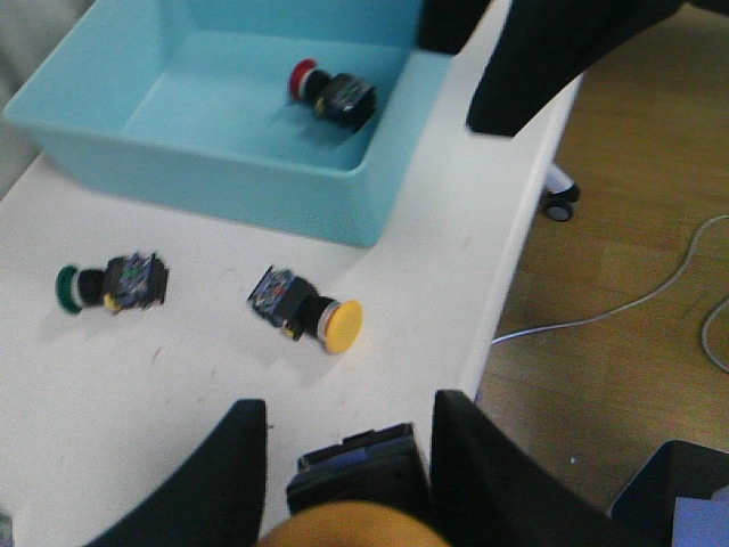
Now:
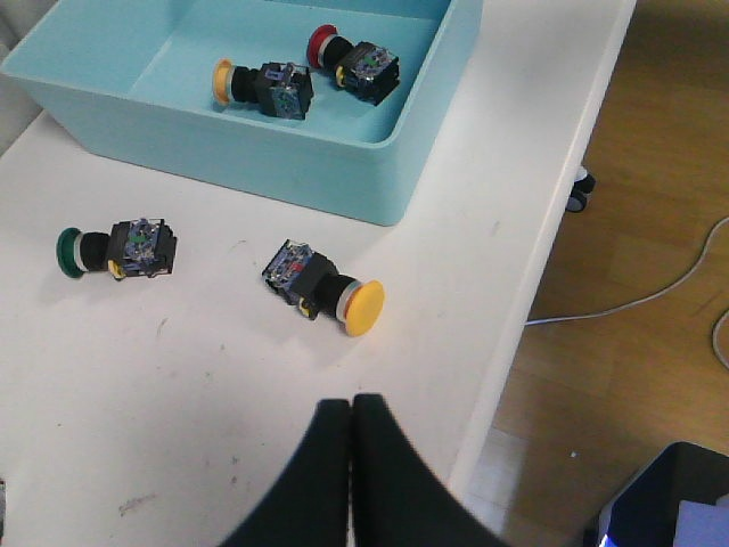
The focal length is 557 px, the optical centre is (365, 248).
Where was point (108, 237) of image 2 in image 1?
[103, 273]
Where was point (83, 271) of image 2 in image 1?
[81, 307]
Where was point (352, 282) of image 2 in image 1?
[331, 302]
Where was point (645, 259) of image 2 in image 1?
[633, 264]
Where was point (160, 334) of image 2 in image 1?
[155, 359]
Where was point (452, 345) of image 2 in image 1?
[428, 357]
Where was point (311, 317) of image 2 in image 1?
[295, 338]
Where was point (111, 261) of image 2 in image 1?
[106, 296]
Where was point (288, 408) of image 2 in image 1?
[278, 423]
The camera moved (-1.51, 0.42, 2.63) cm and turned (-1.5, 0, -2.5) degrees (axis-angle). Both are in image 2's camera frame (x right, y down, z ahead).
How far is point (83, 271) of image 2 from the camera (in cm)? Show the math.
In image 1: (81, 307)
Lens distortion: small
With the camera's turn undone = (81, 307) rotated by (1.5, 0, 2.5) degrees = (80, 280)
Disparity in y = 280 − 271 = 9 px, too small to triangulate
Estimated depth ≈ 39.6 cm
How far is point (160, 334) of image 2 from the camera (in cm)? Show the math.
In image 1: (155, 359)
Lens distortion: small
With the camera's turn undone = (155, 359) rotated by (1.5, 0, 2.5) degrees = (152, 335)
Disparity in x = 152 − 160 = -8 px, too small to triangulate
Estimated depth ≈ 38.8 cm
